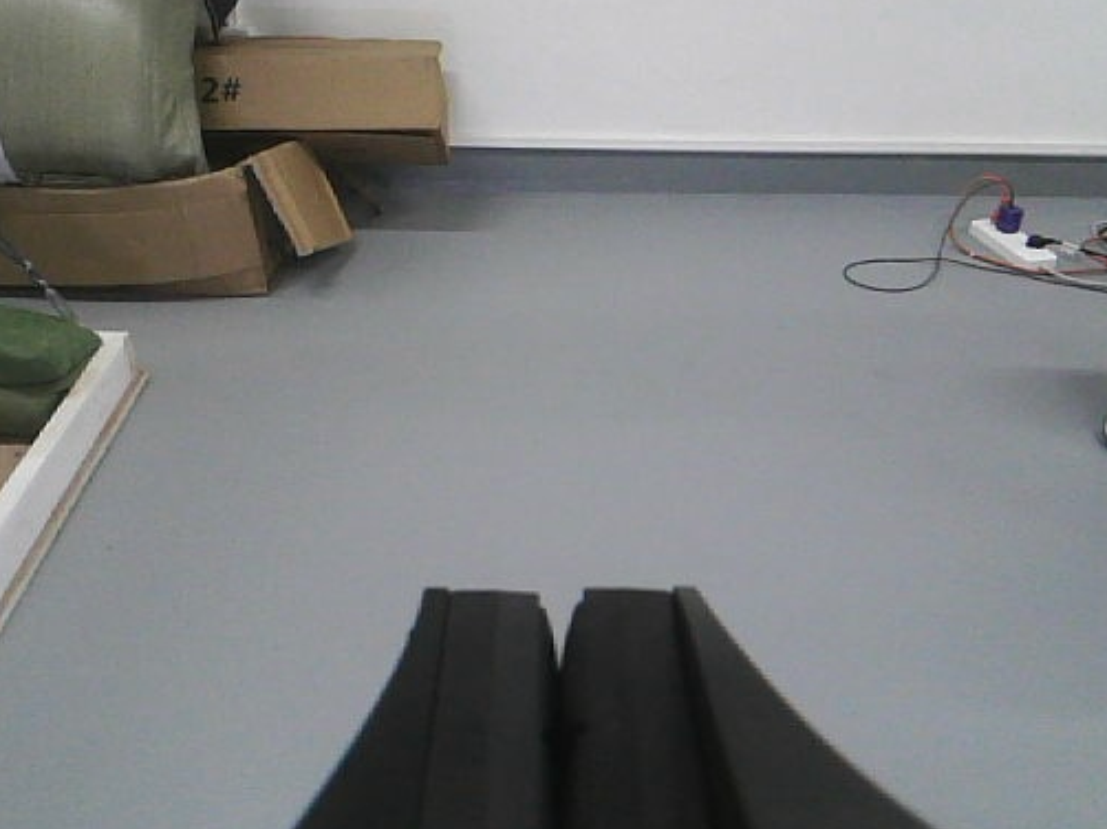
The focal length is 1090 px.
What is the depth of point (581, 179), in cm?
261.6
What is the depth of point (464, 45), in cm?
244.3
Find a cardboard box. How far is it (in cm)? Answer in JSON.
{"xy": [367, 100], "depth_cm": 221.3}
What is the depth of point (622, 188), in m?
2.63
